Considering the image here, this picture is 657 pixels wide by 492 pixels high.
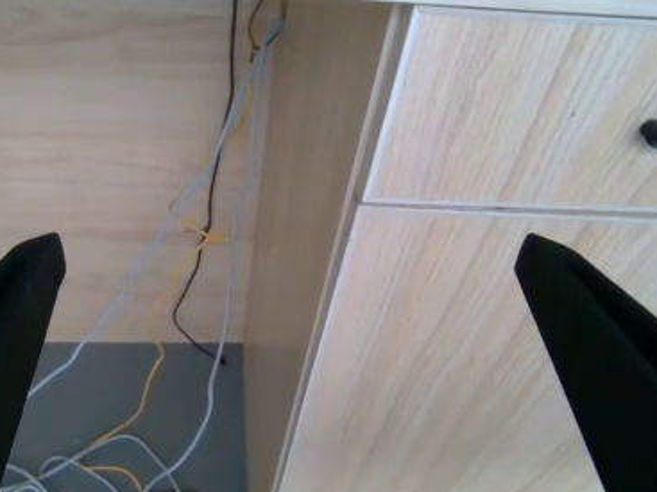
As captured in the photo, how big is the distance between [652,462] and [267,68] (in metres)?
0.767

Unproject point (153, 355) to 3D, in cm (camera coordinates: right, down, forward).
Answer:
(-35.1, 22.4, 118.2)

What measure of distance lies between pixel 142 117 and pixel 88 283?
0.371m

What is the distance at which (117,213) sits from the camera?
0.972m

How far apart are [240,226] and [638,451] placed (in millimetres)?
949

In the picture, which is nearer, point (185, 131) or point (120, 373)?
point (185, 131)

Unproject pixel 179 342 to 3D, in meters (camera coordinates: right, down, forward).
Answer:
(-0.303, 0.204, 1.214)

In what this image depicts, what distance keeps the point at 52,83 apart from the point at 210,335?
1.935 feet

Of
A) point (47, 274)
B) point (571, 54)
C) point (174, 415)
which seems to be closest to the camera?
point (47, 274)

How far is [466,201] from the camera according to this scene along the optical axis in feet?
1.209

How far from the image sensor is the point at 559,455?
631 mm

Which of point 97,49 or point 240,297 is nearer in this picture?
point 97,49

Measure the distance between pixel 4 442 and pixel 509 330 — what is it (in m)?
0.419

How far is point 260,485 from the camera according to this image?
0.761m

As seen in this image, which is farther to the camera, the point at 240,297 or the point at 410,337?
the point at 240,297

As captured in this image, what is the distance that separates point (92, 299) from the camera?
1.095 meters

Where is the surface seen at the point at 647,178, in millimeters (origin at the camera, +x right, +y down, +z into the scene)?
(181, -38, 374)

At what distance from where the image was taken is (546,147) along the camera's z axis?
349 millimetres

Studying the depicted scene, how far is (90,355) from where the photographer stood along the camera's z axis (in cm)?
116.4

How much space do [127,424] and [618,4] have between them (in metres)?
1.029

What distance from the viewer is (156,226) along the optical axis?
3.276 ft

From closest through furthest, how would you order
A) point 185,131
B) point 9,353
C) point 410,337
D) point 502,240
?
point 9,353
point 502,240
point 410,337
point 185,131

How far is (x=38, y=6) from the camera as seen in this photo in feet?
2.448
